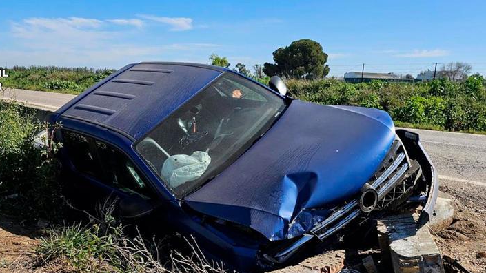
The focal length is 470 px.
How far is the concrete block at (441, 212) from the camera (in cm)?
418.0
